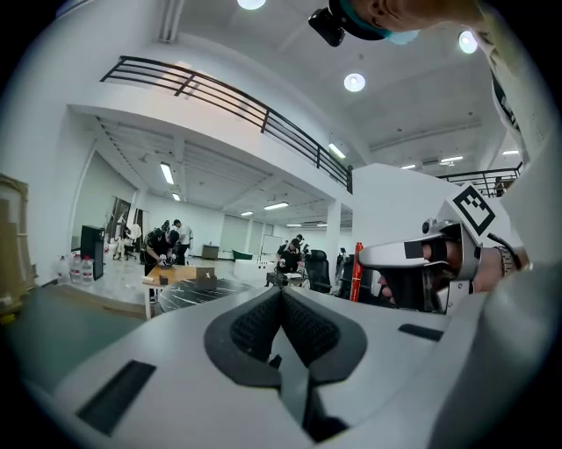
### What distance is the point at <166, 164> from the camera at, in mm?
2073 millimetres.

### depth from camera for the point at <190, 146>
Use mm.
2020 millimetres.

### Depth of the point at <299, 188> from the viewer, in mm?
3502 millimetres.

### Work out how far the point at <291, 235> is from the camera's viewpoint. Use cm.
707.9 centimetres.

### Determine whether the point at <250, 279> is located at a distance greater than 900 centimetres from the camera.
No.

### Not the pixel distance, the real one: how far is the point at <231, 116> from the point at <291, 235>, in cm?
596.8 centimetres.

